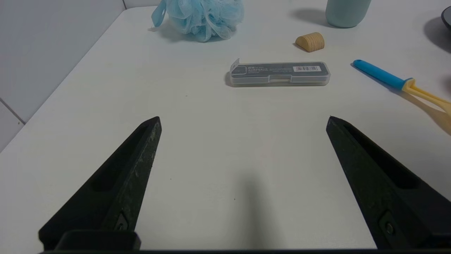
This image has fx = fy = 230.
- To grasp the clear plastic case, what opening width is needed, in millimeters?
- roughly 30 millimeters
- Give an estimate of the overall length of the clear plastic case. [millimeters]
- 124 millimeters.
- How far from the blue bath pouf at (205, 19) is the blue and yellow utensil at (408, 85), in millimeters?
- Roughly 288 millimeters.
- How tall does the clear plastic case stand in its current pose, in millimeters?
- I'd say 18 millimeters.
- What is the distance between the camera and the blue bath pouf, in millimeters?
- 358 millimeters.
